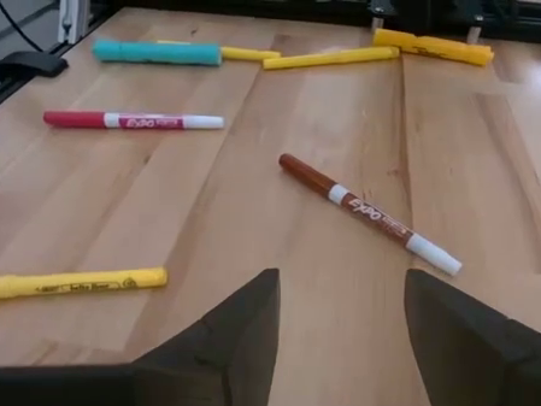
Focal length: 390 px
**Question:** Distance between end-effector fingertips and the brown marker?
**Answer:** 13.3 centimetres.

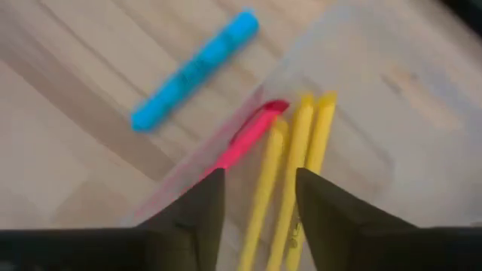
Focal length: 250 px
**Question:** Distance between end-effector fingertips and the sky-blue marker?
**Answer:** 11.2 centimetres.

